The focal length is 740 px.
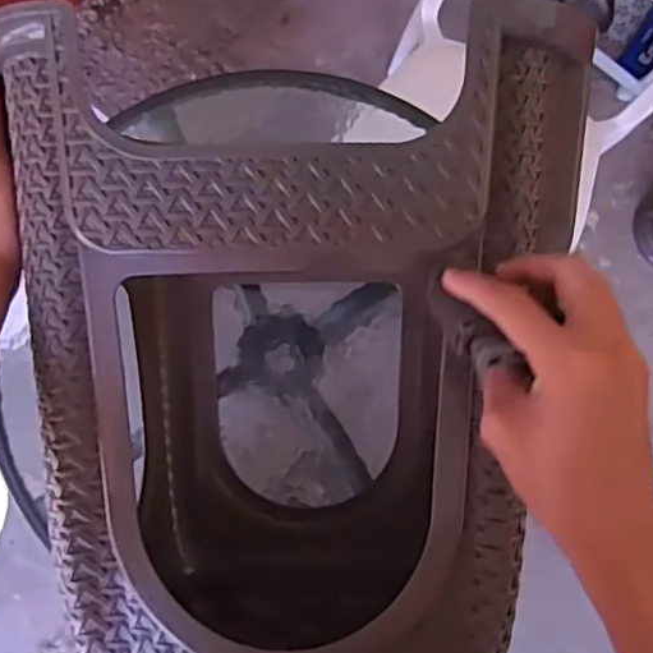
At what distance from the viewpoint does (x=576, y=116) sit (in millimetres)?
453

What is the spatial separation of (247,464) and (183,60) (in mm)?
1077

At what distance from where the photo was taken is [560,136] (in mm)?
453

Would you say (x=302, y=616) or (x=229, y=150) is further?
(x=302, y=616)

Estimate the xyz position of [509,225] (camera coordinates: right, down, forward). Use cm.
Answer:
(10.5, -5.8, 42.0)

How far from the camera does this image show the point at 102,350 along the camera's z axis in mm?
437

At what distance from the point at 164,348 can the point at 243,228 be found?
35.3cm

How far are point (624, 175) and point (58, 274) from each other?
4.456ft

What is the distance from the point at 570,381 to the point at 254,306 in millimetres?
507

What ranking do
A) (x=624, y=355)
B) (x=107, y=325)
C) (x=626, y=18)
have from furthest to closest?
(x=626, y=18), (x=107, y=325), (x=624, y=355)

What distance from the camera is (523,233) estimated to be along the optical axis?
0.42 metres

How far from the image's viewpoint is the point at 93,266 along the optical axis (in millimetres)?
428

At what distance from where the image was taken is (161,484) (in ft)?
2.33

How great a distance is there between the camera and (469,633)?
1.489 ft

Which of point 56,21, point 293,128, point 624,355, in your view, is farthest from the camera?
point 293,128

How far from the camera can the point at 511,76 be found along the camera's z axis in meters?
0.41

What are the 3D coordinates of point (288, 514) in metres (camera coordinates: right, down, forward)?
(-0.037, 0.184, 0.743)

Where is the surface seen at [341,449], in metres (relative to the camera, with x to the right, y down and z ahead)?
(0.016, 0.122, 0.755)

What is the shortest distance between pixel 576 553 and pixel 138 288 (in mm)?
482

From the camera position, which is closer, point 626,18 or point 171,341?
point 171,341

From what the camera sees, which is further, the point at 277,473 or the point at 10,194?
the point at 277,473

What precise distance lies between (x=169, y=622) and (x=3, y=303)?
216 millimetres

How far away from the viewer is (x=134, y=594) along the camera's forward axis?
17.92 inches
